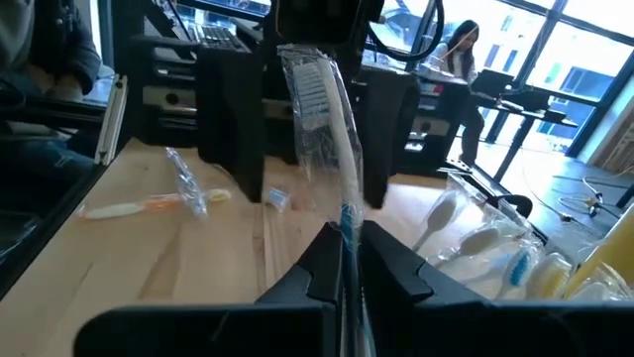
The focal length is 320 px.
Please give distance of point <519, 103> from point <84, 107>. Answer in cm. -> around 294.7 cm
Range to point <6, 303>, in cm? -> around 26.1 cm
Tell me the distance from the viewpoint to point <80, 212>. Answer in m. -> around 0.366 m
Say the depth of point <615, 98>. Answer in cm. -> around 383.8 cm
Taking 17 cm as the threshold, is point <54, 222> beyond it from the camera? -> yes
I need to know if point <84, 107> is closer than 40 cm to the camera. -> no
